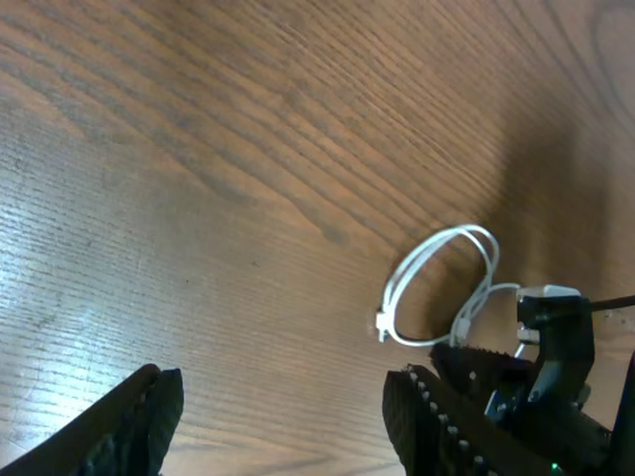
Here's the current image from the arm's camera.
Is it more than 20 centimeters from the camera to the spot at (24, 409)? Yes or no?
yes
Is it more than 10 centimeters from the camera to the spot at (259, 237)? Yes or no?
yes
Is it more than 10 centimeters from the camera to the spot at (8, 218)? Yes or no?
yes
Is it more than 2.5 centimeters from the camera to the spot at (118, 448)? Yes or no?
yes
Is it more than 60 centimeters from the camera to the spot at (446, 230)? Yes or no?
no
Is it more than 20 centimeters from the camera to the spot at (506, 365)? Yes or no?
yes
